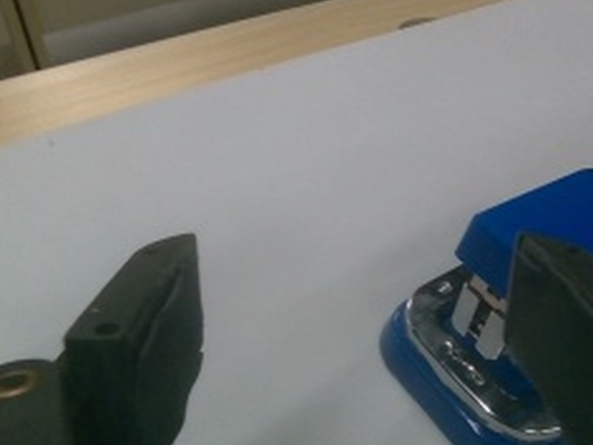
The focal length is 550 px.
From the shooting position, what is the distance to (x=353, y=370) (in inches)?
6.15

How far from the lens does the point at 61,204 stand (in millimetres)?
205

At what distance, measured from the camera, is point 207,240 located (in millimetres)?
194

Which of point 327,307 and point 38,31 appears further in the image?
point 38,31

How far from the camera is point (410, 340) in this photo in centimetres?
14.9

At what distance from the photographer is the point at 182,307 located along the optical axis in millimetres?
89

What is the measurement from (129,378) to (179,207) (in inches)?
5.53

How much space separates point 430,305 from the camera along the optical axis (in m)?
0.15

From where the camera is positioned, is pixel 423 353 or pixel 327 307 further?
pixel 327 307

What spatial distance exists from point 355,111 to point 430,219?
0.253ft

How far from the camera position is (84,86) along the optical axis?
0.31m

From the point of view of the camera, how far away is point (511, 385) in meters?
0.13

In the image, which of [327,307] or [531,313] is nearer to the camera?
[531,313]

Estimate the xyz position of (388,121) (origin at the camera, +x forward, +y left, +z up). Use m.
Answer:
(0.253, -0.042, 0.046)

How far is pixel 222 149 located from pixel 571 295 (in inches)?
7.00

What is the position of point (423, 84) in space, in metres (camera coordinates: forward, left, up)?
(0.281, -0.065, 0.071)

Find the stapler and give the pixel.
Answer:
(589,204)

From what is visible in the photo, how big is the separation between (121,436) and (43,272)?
125 millimetres
